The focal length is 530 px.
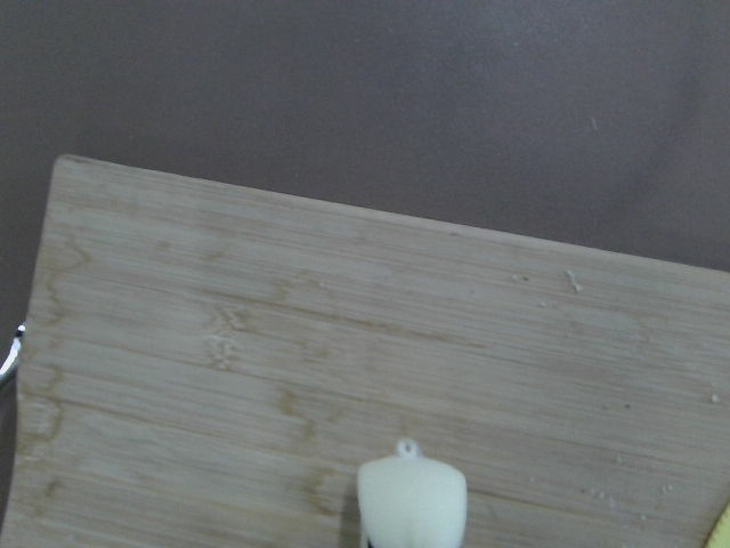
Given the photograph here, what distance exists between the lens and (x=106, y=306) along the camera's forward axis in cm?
18.9

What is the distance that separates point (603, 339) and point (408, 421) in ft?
0.236

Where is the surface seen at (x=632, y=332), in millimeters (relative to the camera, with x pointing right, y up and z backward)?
(90, -20, -178)

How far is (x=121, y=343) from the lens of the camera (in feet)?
0.618

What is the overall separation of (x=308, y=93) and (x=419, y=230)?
0.068 meters

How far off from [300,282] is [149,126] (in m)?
0.086

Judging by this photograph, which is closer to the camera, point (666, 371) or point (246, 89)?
point (666, 371)

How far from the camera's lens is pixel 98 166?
19.1 centimetres

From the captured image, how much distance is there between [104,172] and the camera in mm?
191

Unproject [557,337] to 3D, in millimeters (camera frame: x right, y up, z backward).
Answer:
(65, -22, -180)

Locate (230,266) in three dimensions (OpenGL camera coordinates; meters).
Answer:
(-0.048, 0.002, -0.187)

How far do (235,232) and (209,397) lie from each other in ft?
0.194

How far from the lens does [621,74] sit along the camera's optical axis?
191 mm

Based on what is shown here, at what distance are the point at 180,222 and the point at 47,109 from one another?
0.076 metres

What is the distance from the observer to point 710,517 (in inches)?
6.84

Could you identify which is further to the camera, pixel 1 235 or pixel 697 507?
pixel 1 235

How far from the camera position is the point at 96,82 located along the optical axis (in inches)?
8.03

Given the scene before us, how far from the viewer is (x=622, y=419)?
7.00 inches

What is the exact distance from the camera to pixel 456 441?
182 mm

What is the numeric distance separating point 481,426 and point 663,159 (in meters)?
0.116
